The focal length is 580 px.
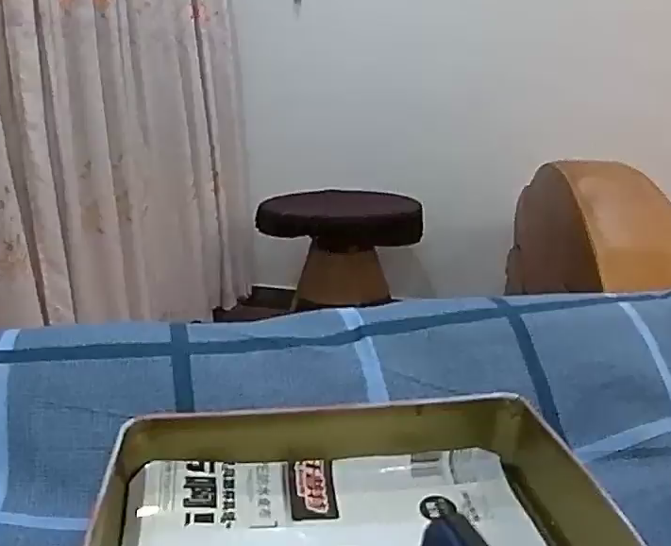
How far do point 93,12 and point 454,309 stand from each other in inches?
63.97

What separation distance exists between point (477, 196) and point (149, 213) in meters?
1.380

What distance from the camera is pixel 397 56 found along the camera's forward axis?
237.1cm

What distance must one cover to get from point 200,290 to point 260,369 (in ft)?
6.711

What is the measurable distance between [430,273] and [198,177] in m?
1.110

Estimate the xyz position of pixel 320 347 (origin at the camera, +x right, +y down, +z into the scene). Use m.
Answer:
(-0.009, 0.042, 0.333)

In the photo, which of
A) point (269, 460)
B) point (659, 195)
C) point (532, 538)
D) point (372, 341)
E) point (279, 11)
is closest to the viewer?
point (532, 538)

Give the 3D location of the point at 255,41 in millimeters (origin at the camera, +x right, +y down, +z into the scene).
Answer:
(-307, -1051, 2459)

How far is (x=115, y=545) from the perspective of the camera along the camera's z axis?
8.29 inches

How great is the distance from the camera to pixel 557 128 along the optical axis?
229.9cm

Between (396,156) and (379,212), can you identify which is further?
(396,156)

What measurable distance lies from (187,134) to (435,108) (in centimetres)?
104.8

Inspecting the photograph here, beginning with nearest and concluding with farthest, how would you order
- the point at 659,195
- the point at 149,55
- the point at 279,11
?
1. the point at 659,195
2. the point at 149,55
3. the point at 279,11

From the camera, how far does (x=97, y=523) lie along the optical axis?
183 millimetres

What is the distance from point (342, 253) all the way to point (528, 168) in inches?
37.25

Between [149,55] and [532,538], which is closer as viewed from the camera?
[532,538]

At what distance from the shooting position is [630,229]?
45.84 inches

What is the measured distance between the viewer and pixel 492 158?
2.413 m

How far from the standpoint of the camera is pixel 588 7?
6.858ft

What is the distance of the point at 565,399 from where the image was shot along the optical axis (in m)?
0.331

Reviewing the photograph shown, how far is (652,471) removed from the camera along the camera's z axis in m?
0.294

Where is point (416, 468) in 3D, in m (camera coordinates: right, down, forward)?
(0.045, 0.098, 0.288)

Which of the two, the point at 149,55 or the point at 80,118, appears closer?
the point at 80,118
